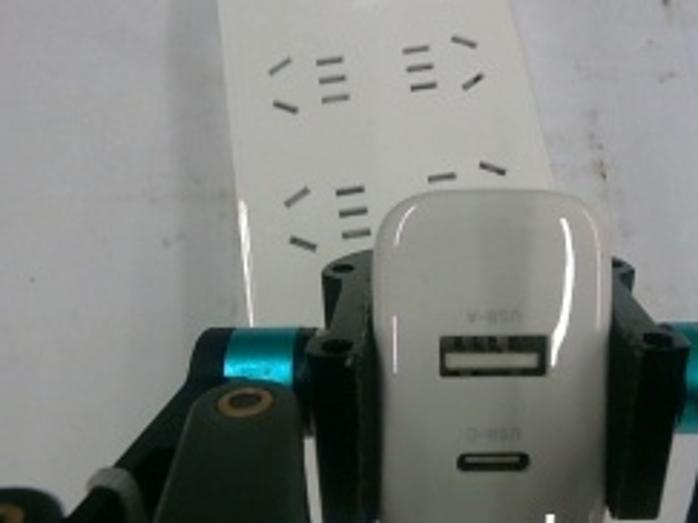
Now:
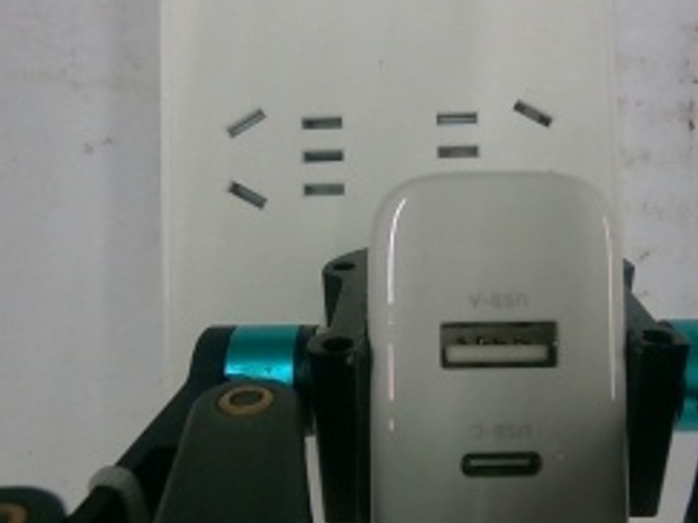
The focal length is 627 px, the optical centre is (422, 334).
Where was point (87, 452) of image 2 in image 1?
hidden
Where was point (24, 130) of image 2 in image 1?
[115, 236]
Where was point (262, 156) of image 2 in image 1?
[311, 217]
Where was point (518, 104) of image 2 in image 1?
[481, 164]
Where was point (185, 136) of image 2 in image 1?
[255, 210]
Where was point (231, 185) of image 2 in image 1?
[291, 238]
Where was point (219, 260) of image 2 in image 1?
[288, 289]
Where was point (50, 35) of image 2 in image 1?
[132, 169]
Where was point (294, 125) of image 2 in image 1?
[331, 194]
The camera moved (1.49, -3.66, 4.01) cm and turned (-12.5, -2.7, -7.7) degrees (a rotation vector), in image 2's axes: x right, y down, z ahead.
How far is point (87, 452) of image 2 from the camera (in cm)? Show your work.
In image 1: hidden, so can't triangulate
Depth by eye: about 14.3 cm
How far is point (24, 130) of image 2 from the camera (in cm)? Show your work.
In image 1: (115, 236)
Lens distortion: small
Without the rotation = (115, 236) rotated by (12.5, 2.7, 7.7) degrees = (158, 51)
Disparity in x = 158 - 24 = 134 px
Pixels from centre = 158 - 422 = -264 px
Depth = (focal length * move right - pixels from centre * move ahead) / disparity = (627 * 1.49 - (-264) * 4.01) / 134 = (934.23 - (-1058.64)) / 134 = 1992.87 / 134 = 14.9 cm
